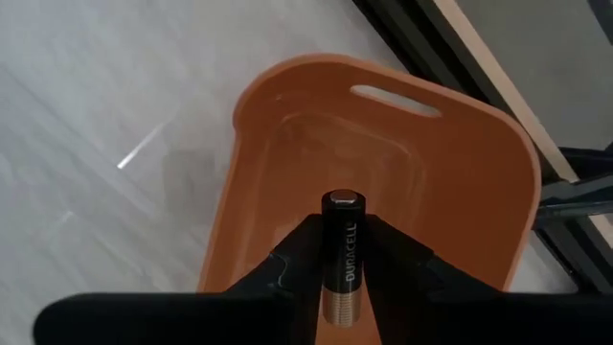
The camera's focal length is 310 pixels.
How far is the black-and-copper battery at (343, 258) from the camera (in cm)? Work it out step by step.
Physical span ≈ 1.1 cm
Edge pixels: (325, 258), (362, 258)
Span in pixels = 362 - 325 = 37 px
Depth = focal length · physical span / span in pixels = 310 · 1.1 / 37 = 9.2 cm
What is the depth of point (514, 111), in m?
0.152
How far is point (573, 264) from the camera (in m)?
0.172
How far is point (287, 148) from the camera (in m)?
0.147
